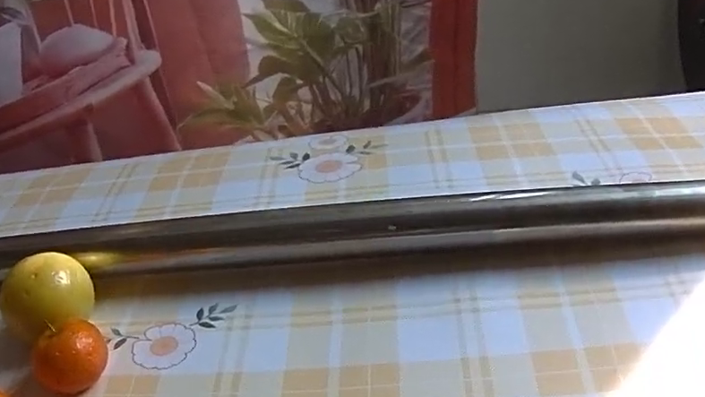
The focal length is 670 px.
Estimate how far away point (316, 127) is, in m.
0.90
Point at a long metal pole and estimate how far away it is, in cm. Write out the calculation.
Pixel: (354, 230)
Endpoints: (442, 195), (446, 250)
Size in the image = √((446 - 442)² + (250 - 195)²) = 55 px
Physical size ≈ 2.6 cm
Distance from the camera = focal length · physical size / size in the image = 670 · 2.6 / 55 = 31.7 cm
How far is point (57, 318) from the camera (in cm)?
30.7
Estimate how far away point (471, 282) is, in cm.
30.2
